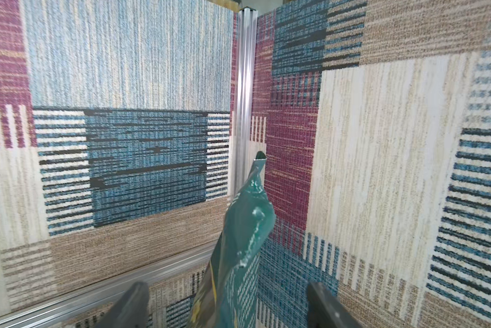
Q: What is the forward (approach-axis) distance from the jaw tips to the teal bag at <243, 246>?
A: 0.028 m.
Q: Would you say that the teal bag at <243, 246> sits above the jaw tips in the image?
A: Yes.
